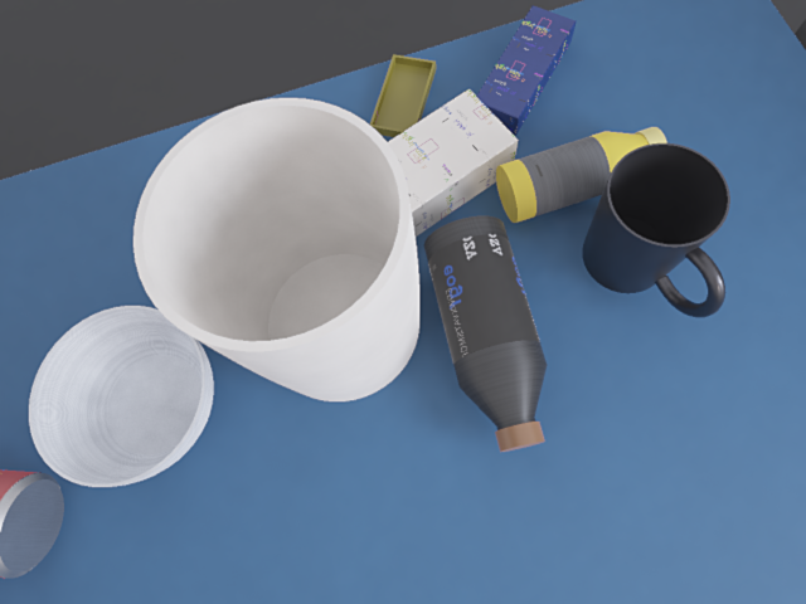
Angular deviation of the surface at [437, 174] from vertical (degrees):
90
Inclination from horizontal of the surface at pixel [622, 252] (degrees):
87
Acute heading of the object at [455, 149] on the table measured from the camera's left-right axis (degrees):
35
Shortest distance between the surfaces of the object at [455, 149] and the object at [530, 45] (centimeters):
0.6
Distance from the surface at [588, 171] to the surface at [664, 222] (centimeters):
7.0
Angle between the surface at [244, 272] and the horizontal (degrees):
88
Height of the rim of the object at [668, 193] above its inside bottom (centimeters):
9.1
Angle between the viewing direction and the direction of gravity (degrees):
19
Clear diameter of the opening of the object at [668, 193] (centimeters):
7.0
